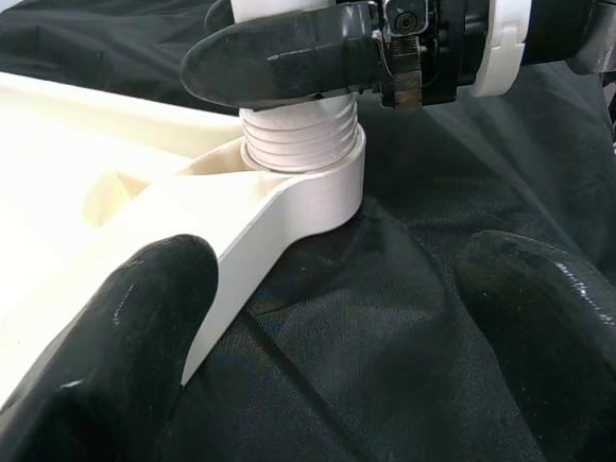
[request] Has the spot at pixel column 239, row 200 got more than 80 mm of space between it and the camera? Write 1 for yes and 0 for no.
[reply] 1
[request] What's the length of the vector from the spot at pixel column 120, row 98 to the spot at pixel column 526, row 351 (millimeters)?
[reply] 245 mm
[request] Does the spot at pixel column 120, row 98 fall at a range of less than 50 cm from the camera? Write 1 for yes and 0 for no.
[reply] 1
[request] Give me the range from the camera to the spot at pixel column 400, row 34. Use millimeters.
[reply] Maybe 132 mm.
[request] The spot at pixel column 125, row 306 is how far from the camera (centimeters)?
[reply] Depth: 6.7 cm.
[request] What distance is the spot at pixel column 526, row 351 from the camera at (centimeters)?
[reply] It's 7.6 cm away.
